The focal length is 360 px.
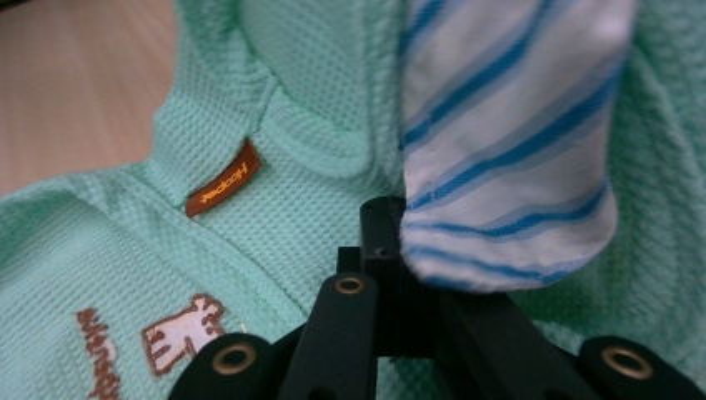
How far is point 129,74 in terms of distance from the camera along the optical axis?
16.8 cm

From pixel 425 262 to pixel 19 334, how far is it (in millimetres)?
129

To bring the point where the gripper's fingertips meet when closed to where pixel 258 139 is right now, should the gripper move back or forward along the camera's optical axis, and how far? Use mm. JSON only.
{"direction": "forward", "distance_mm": 23}

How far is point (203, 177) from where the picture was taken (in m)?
0.132

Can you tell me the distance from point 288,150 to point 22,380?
0.106 meters

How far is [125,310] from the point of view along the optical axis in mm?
113

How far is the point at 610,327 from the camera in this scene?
0.083 m

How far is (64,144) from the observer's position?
151mm

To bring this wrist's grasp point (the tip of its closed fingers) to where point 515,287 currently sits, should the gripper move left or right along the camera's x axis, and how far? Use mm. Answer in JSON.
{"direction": "right", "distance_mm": 23}

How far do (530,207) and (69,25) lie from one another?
24.2cm

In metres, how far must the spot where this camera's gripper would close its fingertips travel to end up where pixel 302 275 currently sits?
0.029

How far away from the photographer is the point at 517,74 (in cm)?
6.6

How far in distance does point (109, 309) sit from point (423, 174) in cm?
10.7

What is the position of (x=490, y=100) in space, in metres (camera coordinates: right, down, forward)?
(0.027, -0.020, 0.070)

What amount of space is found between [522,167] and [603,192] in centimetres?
1.6

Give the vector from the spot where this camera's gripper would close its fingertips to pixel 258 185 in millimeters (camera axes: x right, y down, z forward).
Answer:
(-42, -14, 17)

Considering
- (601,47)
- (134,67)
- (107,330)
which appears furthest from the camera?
(134,67)

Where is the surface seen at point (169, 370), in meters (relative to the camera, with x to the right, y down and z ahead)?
(-0.053, 0.049, 0.103)

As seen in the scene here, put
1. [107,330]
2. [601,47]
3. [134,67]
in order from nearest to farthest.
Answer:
[601,47]
[107,330]
[134,67]

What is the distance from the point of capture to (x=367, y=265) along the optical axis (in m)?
0.076

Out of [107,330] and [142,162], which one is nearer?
[107,330]

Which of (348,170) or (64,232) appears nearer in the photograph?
(348,170)

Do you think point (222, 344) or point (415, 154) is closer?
point (222, 344)

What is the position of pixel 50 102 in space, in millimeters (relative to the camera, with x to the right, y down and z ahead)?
(-138, -45, 164)

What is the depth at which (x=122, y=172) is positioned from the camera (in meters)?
0.139

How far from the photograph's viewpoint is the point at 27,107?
6.47 inches

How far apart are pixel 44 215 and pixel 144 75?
0.242 feet
